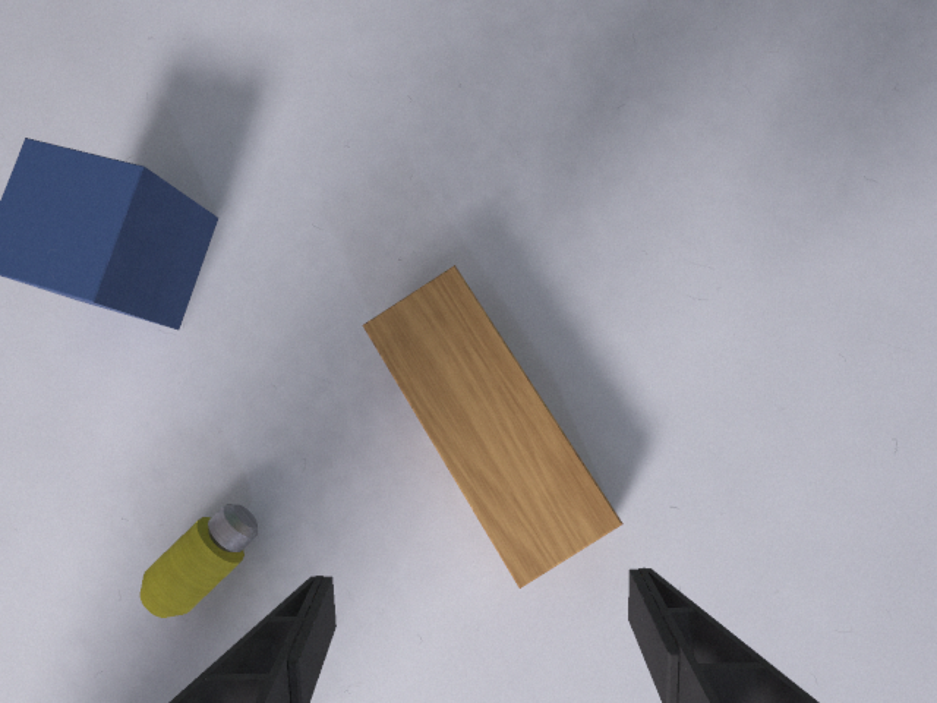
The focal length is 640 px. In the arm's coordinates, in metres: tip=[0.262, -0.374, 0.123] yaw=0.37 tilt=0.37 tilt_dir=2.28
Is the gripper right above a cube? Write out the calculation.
Cube: pixel (101, 233)
Going straight down, the gripper lands at: (510, 546)
Gap right in the picture ≈ -0.152 m
Gap up in the picture ≈ 0.121 m
Picture right, in the arm's axes = (cos(yaw), sin(yaw)) = (cos(0.37), sin(0.37)) = (0.932, 0.362)
Picture up, in the arm's axes = (-sin(yaw), cos(yaw)) = (-0.362, 0.932)
Move = gap right · picture right + gap up · picture up = -0.152 · (0.932, 0.362) + 0.121 · (-0.362, 0.932) = (-0.185, 0.058) m
New position = tip + move = (0.262, -0.374) + (-0.185, 0.058) = (0.077, -0.316) m
Distance to move = √((-0.185)² + 0.058²) = 0.194 m
Lined up (within 0.02 m)? 0.194 ≥ 0.02, so no
